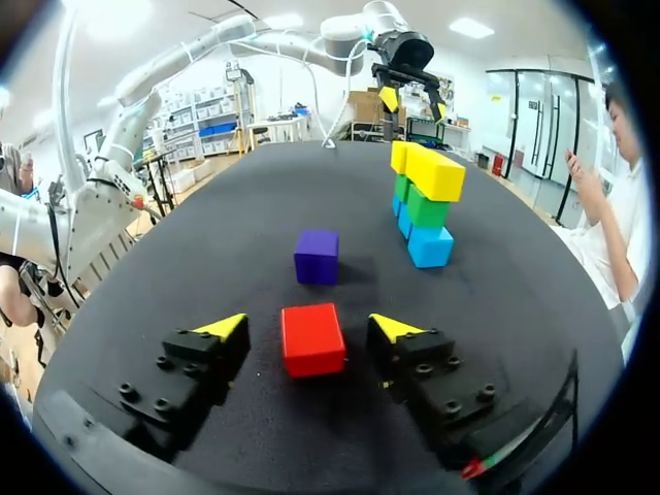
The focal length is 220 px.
For this image, is the camera closer to point (x=307, y=169) or not, when compared with point (x=389, y=345)? (yes/no)
No
For this image, is the camera closer to the red cube at (x=311, y=341) or not, when compared with point (x=315, y=197)? (yes/no)
Yes
For this image, is the camera closer to point (x=487, y=139) or not, when compared with point (x=172, y=151)? (yes/no)
No
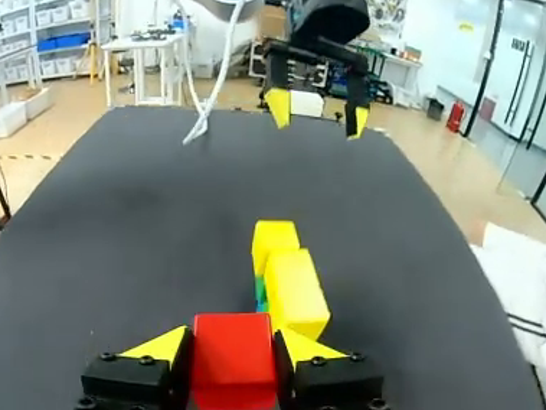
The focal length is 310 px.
For this image, is the camera closer to the red cube at (x=234, y=364) or not, when compared with the yellow cubes at (x=290, y=283)? (yes/no)
Yes
For this image, is the camera closer to point (x=455, y=409) or not, when compared with point (x=474, y=172)? (yes/no)
Yes
For this image, is the camera closer to point (x=278, y=292) or not, when compared with point (x=156, y=93)? (yes/no)
Yes
